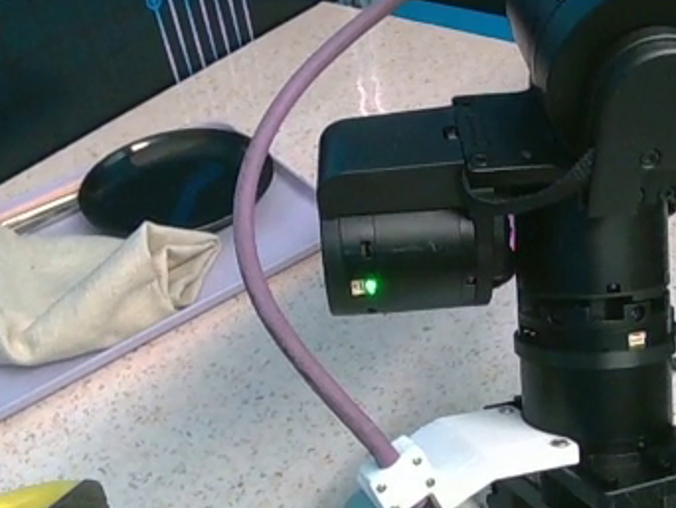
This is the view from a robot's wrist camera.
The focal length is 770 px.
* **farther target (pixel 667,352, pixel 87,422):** Pixel 87,422.
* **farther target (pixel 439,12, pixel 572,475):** Pixel 439,12.
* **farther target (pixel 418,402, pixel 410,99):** Pixel 410,99.
